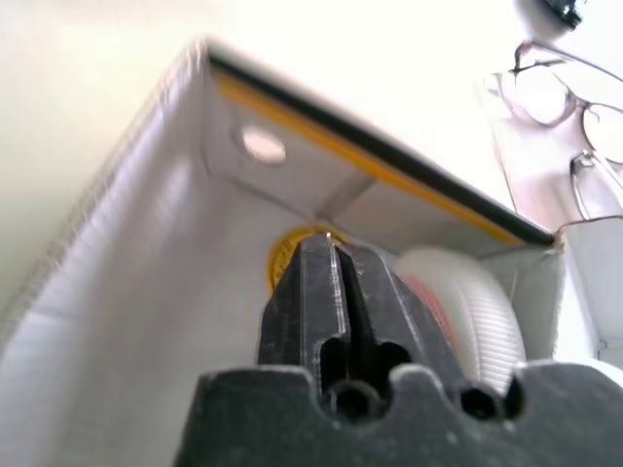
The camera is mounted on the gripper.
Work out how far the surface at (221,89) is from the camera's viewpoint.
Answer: 11.7 cm.
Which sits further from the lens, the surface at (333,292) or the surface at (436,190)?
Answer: The surface at (436,190).
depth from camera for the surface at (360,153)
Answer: 12.2 cm.
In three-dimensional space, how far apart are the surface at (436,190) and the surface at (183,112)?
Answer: 8.3 cm.
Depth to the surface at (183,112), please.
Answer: 11.0 cm.
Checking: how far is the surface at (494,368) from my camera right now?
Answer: 11.2 cm.
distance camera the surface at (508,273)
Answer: 13.9 cm.
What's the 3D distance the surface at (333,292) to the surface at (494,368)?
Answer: 7.0 cm.
